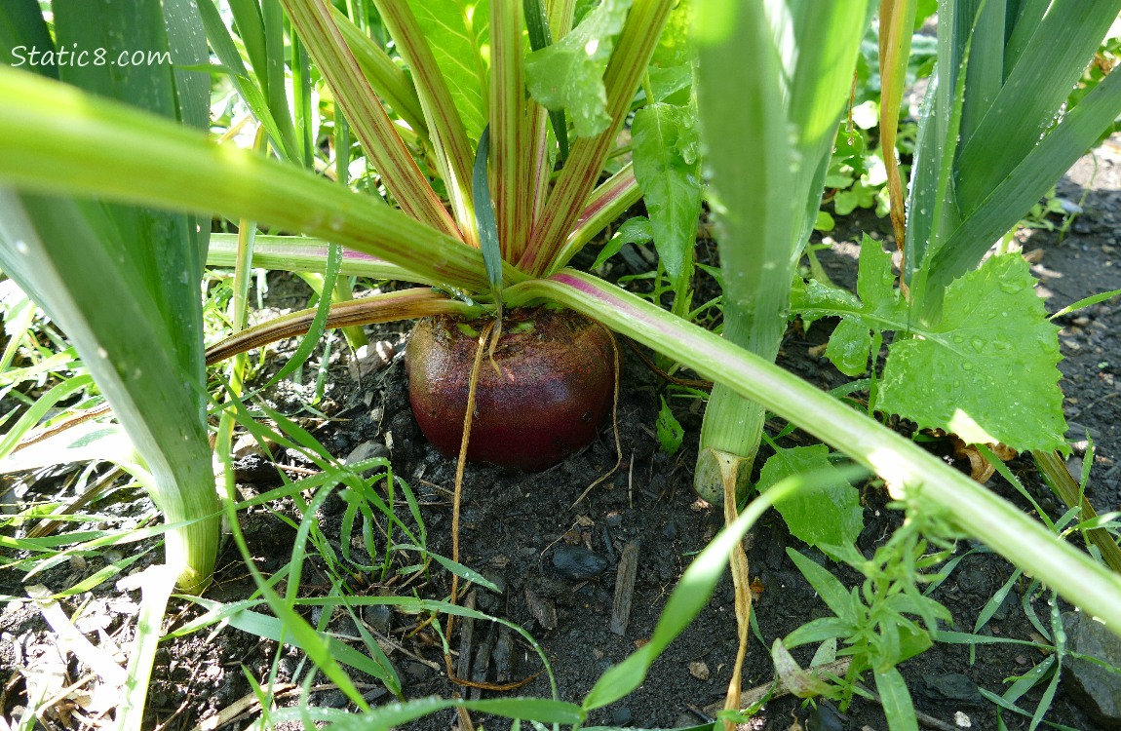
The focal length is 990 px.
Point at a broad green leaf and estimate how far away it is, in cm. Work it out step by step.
Location: (984, 365)
Edge pixels: (951, 430), (1025, 263)
Size in pixels = sqrt((1025 - 951)**2 + (430 - 263)**2) = 183 px
Physical size ~ 6.7 cm
Depth = focal length * physical size / size in pixels = 990 * 6.7 / 183 = 36.2 cm
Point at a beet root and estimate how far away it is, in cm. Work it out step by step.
Location: (520, 390)
Edge pixels: (409, 388), (613, 383)
Size in pixels = sqrt((613 - 409)**2 + (388 - 383)**2) = 204 px
Physical size ~ 8.9 cm
Depth = focal length * physical size / size in pixels = 990 * 8.9 / 204 = 43.2 cm
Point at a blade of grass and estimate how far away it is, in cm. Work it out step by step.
Location: (690, 596)
Edge pixels: (590, 710), (857, 468)
Size in pixels = sqrt((857 - 590)**2 + (710 - 468)**2) = 360 px
Physical size ~ 9.3 cm
Depth = focal length * physical size / size in pixels = 990 * 9.3 / 360 = 25.6 cm
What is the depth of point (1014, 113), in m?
0.373
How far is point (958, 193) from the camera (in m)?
0.400
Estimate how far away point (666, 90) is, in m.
0.437
